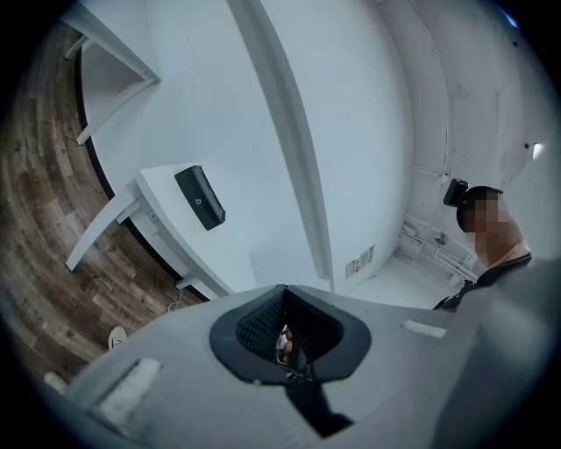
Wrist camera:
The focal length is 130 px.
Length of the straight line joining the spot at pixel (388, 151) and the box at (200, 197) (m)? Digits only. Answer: 1.600
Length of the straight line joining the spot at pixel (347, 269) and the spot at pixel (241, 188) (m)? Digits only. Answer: 1.461
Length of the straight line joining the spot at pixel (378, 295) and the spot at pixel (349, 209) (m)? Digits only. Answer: 1.878
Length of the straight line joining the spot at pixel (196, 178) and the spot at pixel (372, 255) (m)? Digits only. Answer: 2.097
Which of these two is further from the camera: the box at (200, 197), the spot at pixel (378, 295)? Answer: spot at pixel (378, 295)
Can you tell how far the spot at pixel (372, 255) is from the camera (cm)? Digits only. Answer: 162.9
